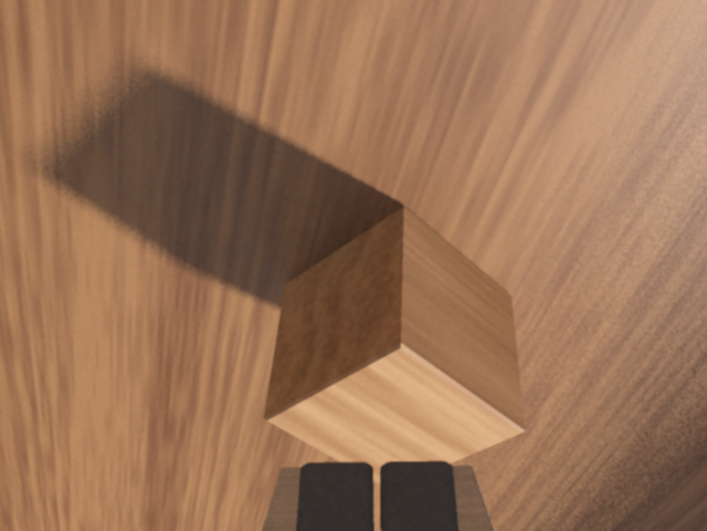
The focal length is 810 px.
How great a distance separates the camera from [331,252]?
0.708 ft

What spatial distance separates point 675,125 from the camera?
180 mm

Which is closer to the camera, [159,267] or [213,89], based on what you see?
[213,89]

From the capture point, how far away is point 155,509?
12.92 inches

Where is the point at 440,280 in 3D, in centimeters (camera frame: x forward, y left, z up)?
(19.7, -2.1, -0.4)

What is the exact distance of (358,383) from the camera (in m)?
0.182

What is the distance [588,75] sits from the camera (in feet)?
0.565

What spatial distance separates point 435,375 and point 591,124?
0.218 ft

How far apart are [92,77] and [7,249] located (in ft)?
0.218

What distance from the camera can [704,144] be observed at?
0.183 meters

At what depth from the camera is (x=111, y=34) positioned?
0.565ft

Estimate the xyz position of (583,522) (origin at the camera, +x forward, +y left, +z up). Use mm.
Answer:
(317, -91, -102)

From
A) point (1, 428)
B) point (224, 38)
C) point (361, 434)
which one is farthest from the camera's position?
point (1, 428)

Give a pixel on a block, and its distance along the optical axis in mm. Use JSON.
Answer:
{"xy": [396, 352], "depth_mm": 173}

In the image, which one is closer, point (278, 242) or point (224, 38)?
point (224, 38)

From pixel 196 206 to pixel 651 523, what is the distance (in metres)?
0.224

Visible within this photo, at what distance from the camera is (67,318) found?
24.2 centimetres

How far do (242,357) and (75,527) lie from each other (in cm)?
14.8
